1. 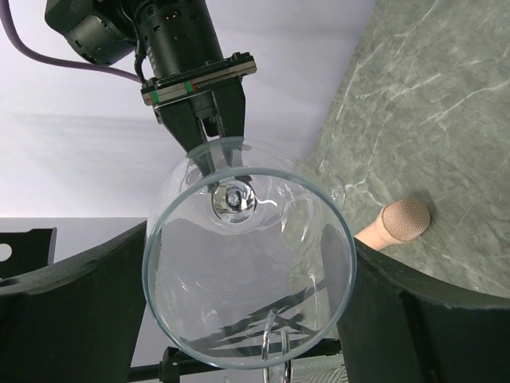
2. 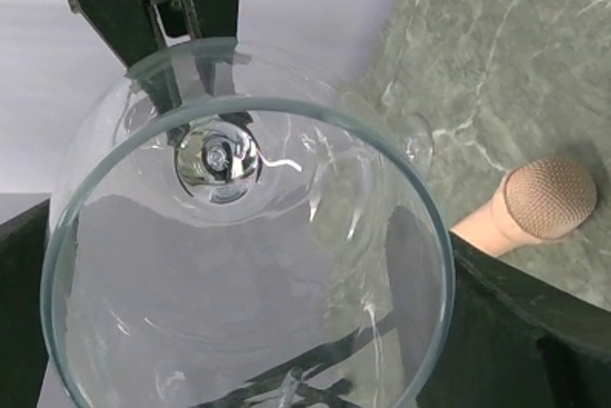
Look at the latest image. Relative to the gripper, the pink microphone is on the right.
